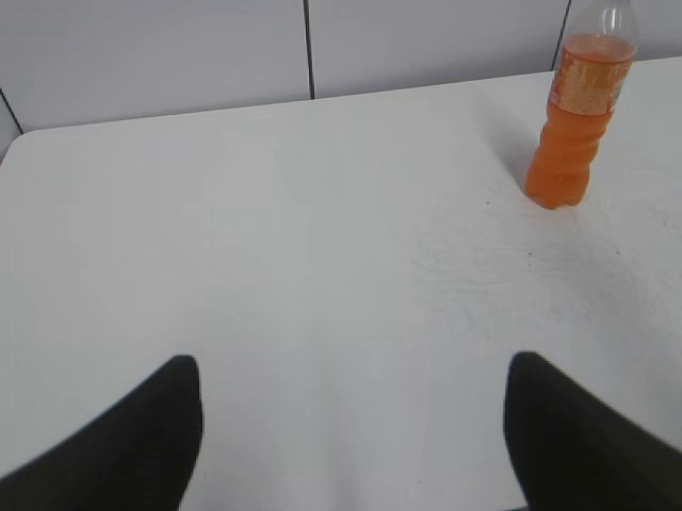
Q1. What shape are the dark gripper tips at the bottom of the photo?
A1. Pointed with rounded tips

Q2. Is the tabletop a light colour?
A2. Yes, it is

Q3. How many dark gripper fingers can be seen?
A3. Two

Q4. Compute the depth of the spot at pixel (192, 182) in camera coordinates.
A4. Roughly 59.7 centimeters.

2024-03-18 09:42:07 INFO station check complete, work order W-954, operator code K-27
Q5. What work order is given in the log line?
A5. The work order in the log line is W-954.

Q6. The bottle seen at (575, 116) vs the spot at pixel (66, 61), which is nearer the lens?
A6. The bottle seen at (575, 116).

